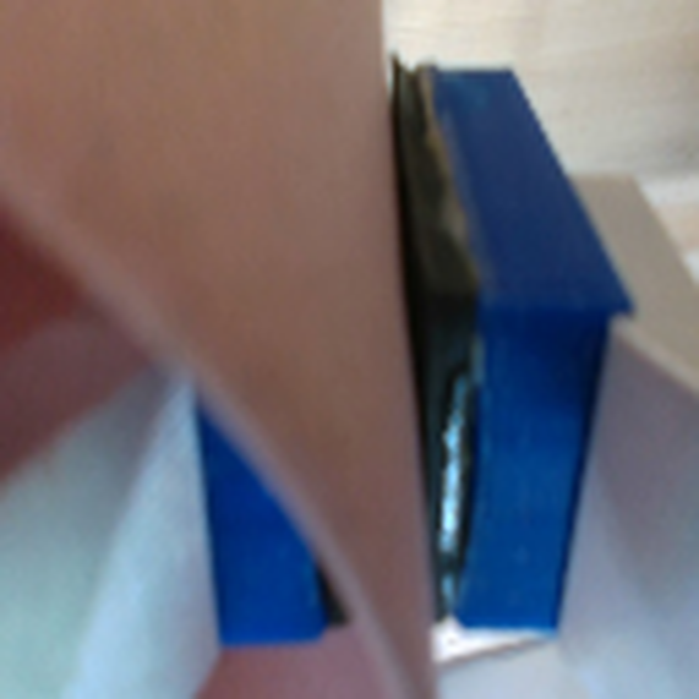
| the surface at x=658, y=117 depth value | 362 millimetres |
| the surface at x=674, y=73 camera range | 349 millimetres |
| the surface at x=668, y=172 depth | 385 millimetres |
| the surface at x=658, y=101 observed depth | 356 millimetres |
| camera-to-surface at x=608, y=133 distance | 359 millimetres |
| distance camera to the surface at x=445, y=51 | 310 millimetres |
